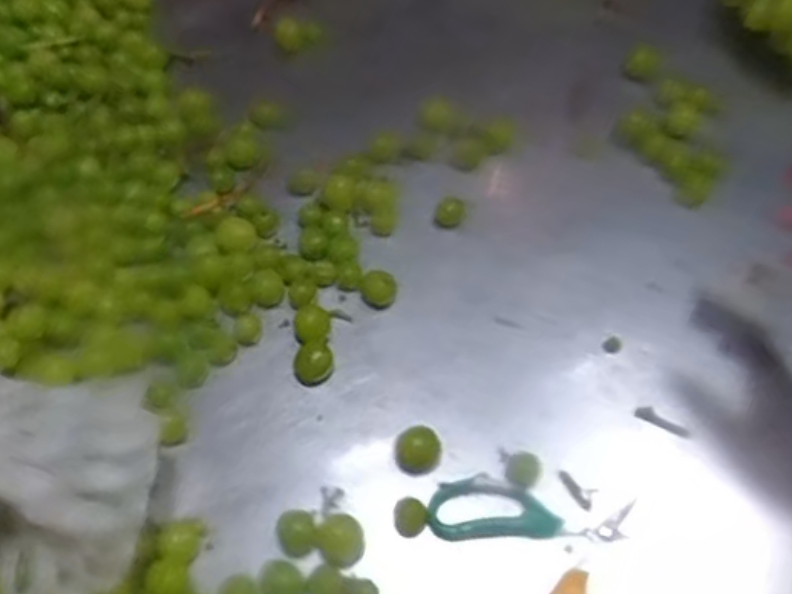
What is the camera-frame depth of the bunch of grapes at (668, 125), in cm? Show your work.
Edge pixels: (623, 73), (724, 168)
Real span across the view ≈ 10.8 cm
Apparent span = √((724 - 623)² + (168 - 73)²) = 139 px
Focal length ≈ 900 px
Distance from the camera = focal length × real span / apparent span = 900 × 10.8 / 139 = 69.9 cm
